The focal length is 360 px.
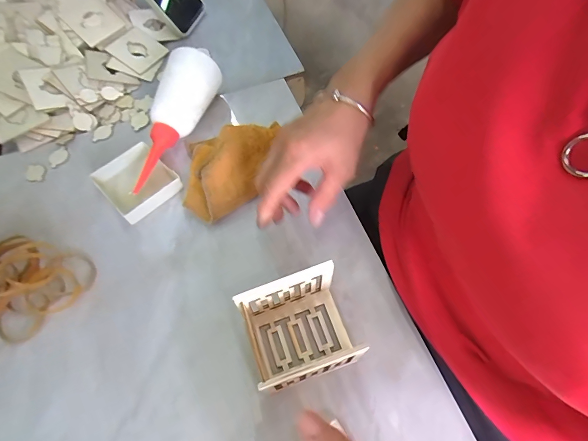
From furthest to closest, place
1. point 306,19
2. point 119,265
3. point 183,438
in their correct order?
1. point 306,19
2. point 119,265
3. point 183,438

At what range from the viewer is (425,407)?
286 millimetres

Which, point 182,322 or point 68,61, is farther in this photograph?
point 68,61

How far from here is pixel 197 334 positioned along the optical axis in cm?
32.1

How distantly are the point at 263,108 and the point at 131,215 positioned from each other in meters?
0.21

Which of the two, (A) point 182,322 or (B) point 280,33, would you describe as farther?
(B) point 280,33

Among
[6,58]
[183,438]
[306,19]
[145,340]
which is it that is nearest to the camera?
[183,438]

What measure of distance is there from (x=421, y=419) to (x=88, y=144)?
1.532 feet

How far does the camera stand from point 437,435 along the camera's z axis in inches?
10.83

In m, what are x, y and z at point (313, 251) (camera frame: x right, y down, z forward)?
(0.019, 0.031, 0.353)

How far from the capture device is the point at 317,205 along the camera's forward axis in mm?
313

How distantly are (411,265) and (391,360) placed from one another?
0.269ft

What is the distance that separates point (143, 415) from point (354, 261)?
0.734 feet

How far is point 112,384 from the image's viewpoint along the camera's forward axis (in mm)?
301

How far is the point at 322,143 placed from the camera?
0.29 m

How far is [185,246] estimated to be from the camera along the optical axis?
1.188 ft

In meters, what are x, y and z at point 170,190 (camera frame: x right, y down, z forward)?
(-0.134, -0.033, 0.385)

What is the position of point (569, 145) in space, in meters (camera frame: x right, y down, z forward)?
(0.132, -0.036, 0.170)

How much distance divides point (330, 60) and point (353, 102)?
1.57 meters

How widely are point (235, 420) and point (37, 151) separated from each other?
392 mm

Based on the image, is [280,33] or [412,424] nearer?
[412,424]

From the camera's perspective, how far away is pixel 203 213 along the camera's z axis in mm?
371

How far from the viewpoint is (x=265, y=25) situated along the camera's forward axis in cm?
53.1
